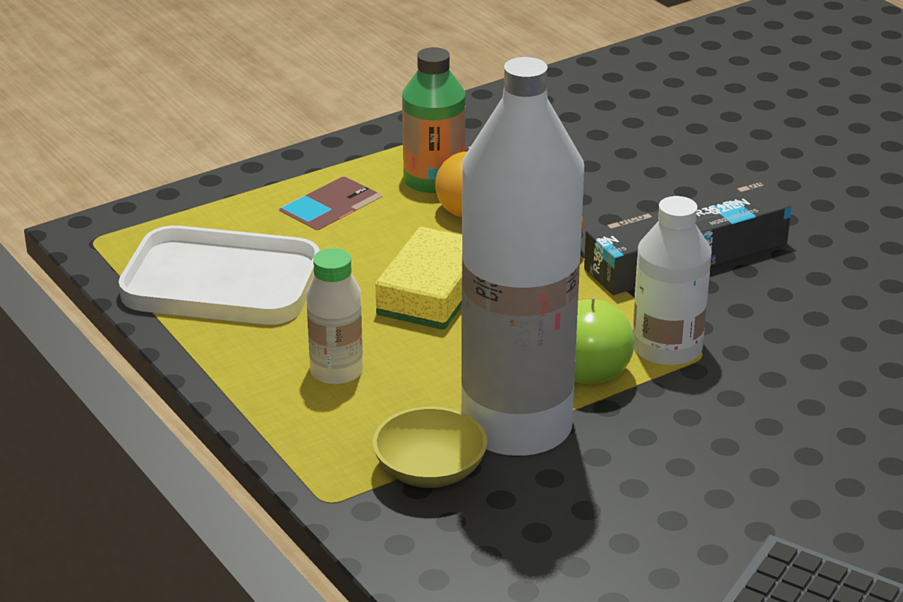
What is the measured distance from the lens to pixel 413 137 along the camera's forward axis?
176.6 cm

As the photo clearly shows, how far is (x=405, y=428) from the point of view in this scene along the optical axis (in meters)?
1.46

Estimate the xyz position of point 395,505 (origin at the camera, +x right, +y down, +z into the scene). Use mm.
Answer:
(-42, 152, 1413)

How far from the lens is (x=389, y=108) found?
3335 millimetres

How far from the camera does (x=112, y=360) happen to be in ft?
8.86

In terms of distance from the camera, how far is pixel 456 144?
69.80 inches

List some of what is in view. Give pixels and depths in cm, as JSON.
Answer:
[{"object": "bottle", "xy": [432, 119], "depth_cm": 174.8}, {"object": "bowl", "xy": [429, 445], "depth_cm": 146.4}]

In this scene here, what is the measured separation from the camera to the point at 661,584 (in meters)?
1.34

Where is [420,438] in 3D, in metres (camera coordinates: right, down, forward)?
(-0.024, 0.107, 1.466)

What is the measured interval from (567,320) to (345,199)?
428 millimetres

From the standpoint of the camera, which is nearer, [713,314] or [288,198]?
[713,314]

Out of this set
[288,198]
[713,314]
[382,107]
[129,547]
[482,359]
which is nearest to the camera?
[129,547]

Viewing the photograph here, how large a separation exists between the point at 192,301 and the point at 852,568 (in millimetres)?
603

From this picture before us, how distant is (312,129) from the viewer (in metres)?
3.27

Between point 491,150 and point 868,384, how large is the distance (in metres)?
0.41

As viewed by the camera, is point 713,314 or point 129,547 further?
point 713,314

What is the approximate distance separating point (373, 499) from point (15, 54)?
7.555 ft

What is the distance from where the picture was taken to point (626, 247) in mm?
1636
